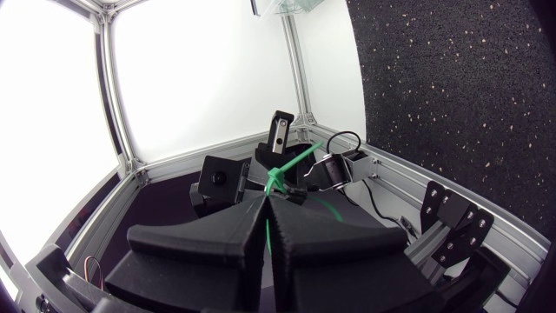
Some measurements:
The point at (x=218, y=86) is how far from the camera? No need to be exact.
71 centimeters
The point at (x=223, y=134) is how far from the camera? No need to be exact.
76 centimeters
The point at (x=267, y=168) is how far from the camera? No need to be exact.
17 centimeters
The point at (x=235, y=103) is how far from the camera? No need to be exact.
74 centimeters
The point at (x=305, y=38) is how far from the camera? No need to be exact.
64 centimeters
